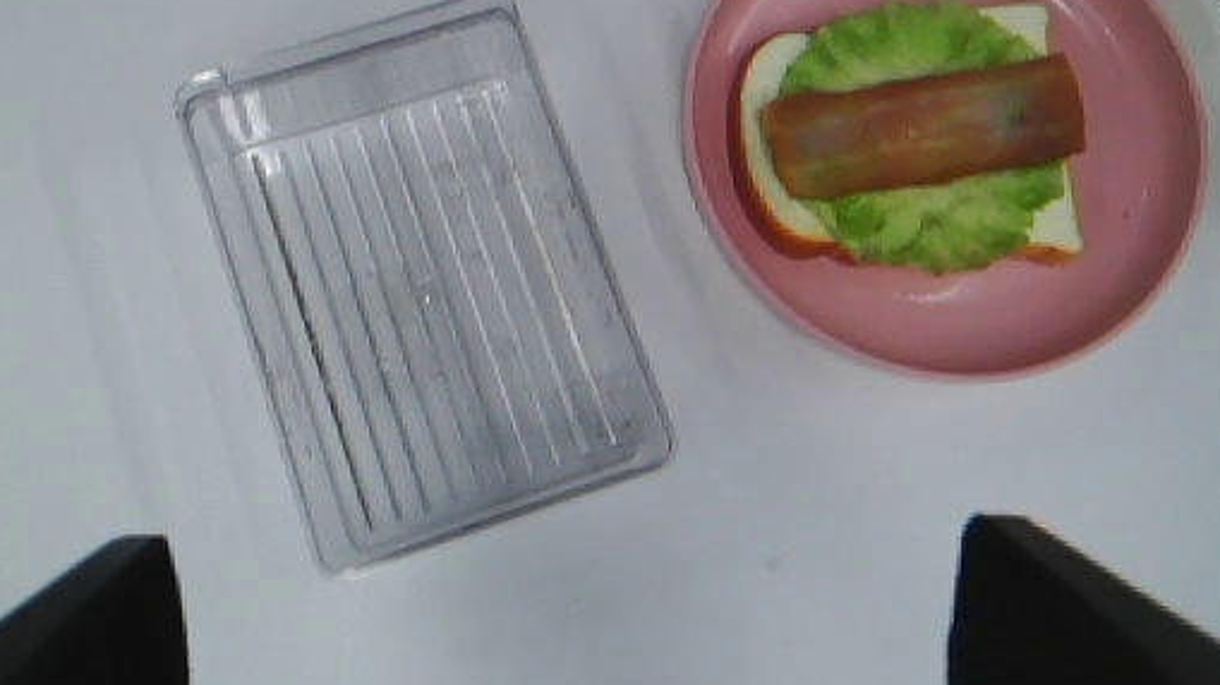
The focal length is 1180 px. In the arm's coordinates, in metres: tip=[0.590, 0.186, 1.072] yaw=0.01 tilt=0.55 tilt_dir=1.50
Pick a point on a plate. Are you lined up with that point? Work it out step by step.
Plate: pixel (1015, 314)
Where the gripper would land: (492, 539)
Gap right in the image ≈ 0.208 m
Gap up in the image ≈ 0.093 m
Image right, in the arm's axes = (cos(yaw), sin(yaw)) = (cos(0.01), sin(0.01)) = (1.000, 0.010)
Image up, in the arm's axes = (-sin(yaw), cos(yaw)) = (-0.010, 1.000)
Move = gap right · image right + gap up · image up = 0.208 · (1.000, 0.010) + 0.093 · (-0.010, 1.000) = (0.207, 0.095) m
Target = tip + move = (0.590, 0.186) + (0.207, 0.095) = (0.797, 0.281) m
Distance to move = √(0.207² + 0.095²) = 0.228 m
Lined up (within 0.02 m)? 0.228 ≥ 0.02, so no
